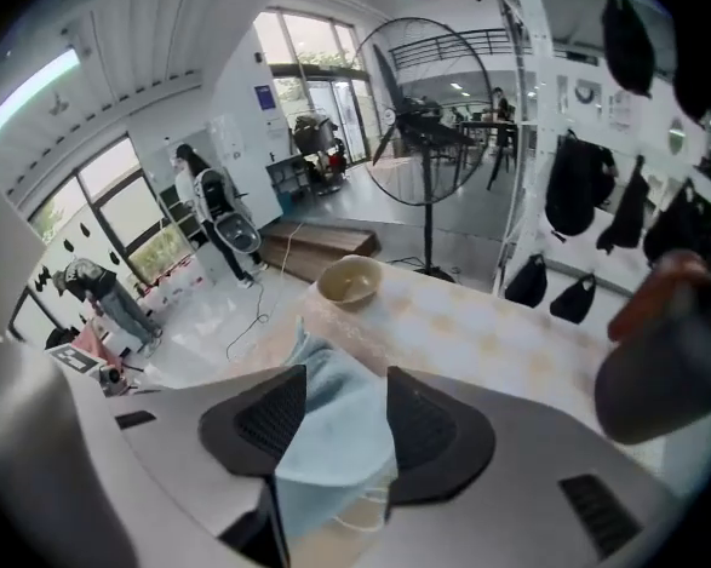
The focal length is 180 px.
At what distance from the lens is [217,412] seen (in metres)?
0.043

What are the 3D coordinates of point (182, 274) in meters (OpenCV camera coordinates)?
(-2.328, -0.114, 1.881)

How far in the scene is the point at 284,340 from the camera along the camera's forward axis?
298 mm

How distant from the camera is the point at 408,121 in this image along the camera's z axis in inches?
21.94

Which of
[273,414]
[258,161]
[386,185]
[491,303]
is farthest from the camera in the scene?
[258,161]

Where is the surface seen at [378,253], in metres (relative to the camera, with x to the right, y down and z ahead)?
(0.221, -0.288, 1.717)

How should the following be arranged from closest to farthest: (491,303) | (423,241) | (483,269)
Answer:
(491,303)
(483,269)
(423,241)

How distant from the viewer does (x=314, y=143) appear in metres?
2.605

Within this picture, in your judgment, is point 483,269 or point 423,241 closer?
point 483,269

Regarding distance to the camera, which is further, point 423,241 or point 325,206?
point 325,206

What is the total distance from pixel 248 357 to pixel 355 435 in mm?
222

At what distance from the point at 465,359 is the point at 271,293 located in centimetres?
183.7

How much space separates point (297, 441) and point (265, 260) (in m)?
2.213

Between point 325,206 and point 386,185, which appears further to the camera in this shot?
point 325,206

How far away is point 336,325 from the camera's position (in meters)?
0.302

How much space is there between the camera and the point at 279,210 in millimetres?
2579

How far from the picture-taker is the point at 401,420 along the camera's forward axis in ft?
0.294

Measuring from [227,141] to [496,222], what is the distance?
3218 millimetres

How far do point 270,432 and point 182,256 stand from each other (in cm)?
318.6

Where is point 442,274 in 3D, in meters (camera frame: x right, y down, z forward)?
(0.676, -0.072, 1.347)

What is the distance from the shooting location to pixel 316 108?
2817 millimetres

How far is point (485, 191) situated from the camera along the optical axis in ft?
5.338

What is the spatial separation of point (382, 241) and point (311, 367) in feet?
5.238
